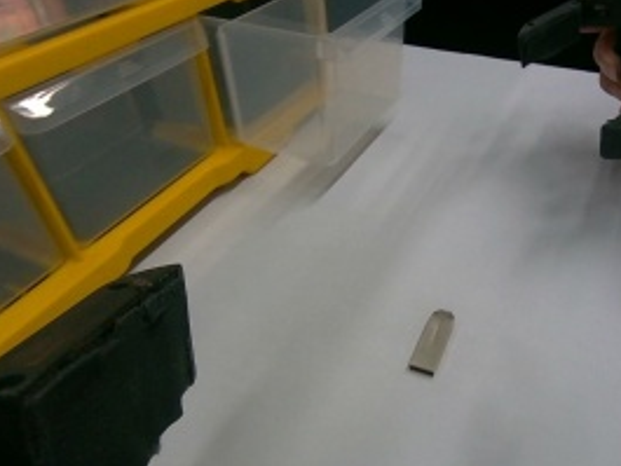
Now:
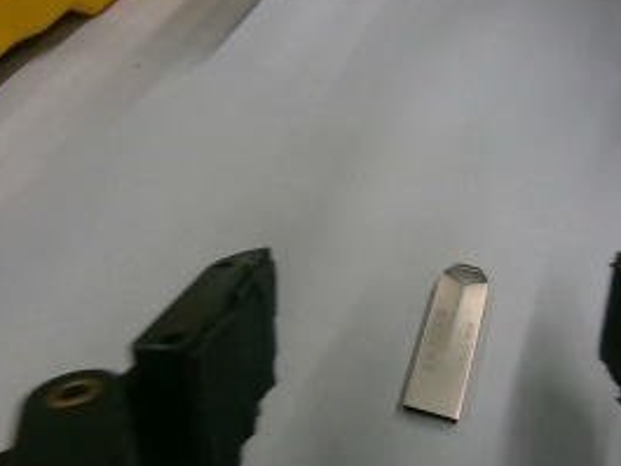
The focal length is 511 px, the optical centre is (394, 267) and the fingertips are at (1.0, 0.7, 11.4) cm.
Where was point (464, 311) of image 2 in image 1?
[441, 329]
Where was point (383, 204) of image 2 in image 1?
[405, 281]
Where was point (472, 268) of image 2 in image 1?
[447, 312]
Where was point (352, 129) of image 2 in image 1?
[392, 245]
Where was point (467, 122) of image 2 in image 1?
[452, 245]
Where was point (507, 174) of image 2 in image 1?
[470, 271]
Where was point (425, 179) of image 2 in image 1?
[428, 271]
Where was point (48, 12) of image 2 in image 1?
[232, 174]
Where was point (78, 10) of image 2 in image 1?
[246, 171]
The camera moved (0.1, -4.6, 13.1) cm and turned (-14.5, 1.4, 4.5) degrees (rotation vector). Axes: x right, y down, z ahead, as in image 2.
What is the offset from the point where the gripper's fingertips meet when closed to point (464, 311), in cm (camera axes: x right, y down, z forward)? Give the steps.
Match in image 1: (441, 329)
Lens distortion: small
Corrected for the turn = (441, 329) rotated by (14.5, -1.4, -4.5) degrees = (428, 196)
Shift in y = 196 − 311 = -115 px
Pixels from centre = 196 − 267 = -71 px
Depth = (focal length × move down − pixels from centre × move ahead) / shift = (511 × (-4.6) − (-71) × 13.1) / (-115) = (-2350.6 − (-930.1)) / (-115) = -1420.5 / (-115) = 12.4 cm
Right of the camera = (x − centre x) × depth / focal length = (464 − 394) × 12.4 / 511 = 1.7 cm
Down from the camera = (y − centre y) × depth / focal length = (311 − 267) × 12.4 / 511 = 1.1 cm
Offset = (right, down, depth) − fingertips = (1.7, 1.1, 12.4) − (1.0, 0.7, 11.4) = (0.7, 0.4, 1.0) cm
Between the fingers? maybe
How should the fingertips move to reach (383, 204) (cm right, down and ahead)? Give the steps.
Match in image 1: (405, 281)
Lens distortion: small
Corrected for the turn = (405, 281) rotated by (14.5, -1.4, -4.5) degrees = (388, 149)
Shift in y = 149 − 204 = -55 px
Pixels from centre = 149 − 267 = -118 px
Depth = (focal length × move down − pixels from centre × move ahead) / shift = (511 × (-4.6) − (-118) × 13.1) / (-55) = (-2350.6 − (-1545.8)) / (-55) = -804.8 / (-55) = 14.6 cm
Right of the camera = (x − centre x) × depth / focal length = (383 − 394) × 14.6 / 511 = -0.3 cm
Down from the camera = (y − centre y) × depth / focal length = (204 − 267) × 14.6 / 511 = -1.8 cm
Offset = (right, down, depth) − fingertips = (-0.3, -1.8, 14.6) − (1.0, 0.7, 11.4) = (-1.3, -2.5, 3.2) cm
Between the fingers? no
